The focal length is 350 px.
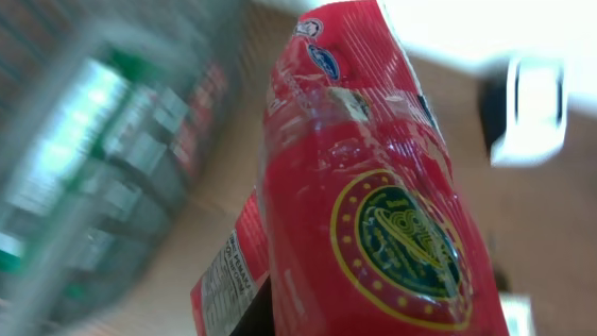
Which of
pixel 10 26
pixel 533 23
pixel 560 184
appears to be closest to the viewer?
pixel 10 26

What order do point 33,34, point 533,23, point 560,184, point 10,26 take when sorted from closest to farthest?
point 10,26
point 33,34
point 533,23
point 560,184

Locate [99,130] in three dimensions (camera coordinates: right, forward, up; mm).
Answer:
(-246, 420, 47)

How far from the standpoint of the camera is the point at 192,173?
453 mm

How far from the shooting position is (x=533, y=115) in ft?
1.532

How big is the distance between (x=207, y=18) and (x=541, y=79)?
450 millimetres

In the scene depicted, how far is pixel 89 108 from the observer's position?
1.405 ft

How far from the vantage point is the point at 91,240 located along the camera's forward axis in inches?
14.46

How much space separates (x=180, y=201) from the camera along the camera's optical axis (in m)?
0.445

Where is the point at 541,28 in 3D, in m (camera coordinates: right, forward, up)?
(0.335, 0.474, 0.193)

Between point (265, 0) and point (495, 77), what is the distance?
1.313 ft

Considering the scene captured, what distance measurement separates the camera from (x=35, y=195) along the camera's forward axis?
387 millimetres

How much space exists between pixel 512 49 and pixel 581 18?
87mm

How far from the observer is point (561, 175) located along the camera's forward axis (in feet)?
1.712

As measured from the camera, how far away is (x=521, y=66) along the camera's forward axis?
0.474 metres

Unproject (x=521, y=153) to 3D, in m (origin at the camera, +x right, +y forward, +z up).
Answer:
(0.323, 0.501, 0.021)

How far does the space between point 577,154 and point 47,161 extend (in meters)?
0.745

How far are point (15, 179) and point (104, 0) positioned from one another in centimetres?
24.7

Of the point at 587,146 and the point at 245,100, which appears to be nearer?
the point at 245,100

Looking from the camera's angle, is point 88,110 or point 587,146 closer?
point 88,110

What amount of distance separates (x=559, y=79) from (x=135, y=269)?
61.0cm

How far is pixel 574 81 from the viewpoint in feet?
1.773

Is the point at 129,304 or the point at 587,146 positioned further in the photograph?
the point at 587,146
